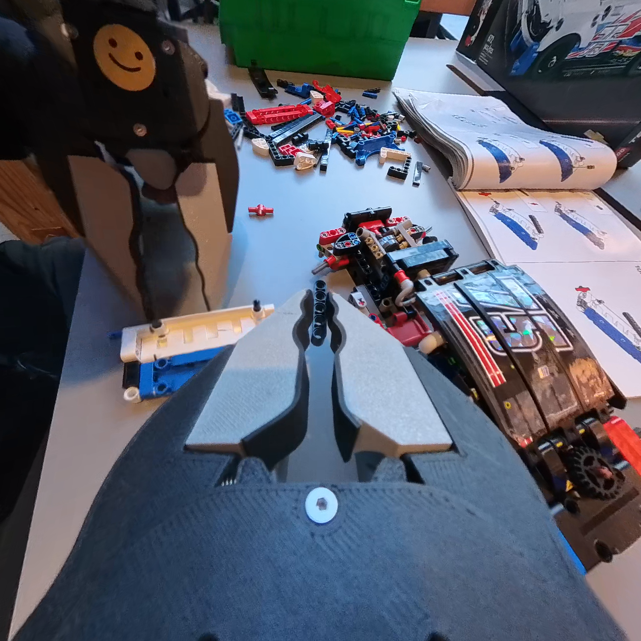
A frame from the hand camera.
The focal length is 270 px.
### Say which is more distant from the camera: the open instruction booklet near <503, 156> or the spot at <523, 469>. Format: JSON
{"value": "open instruction booklet near <503, 156>"}

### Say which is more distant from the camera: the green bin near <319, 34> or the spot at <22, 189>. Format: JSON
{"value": "spot at <22, 189>"}

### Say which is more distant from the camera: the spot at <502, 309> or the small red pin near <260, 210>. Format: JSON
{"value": "small red pin near <260, 210>"}

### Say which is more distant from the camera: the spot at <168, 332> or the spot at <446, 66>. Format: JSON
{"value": "spot at <446, 66>"}

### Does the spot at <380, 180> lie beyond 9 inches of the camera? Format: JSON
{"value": true}

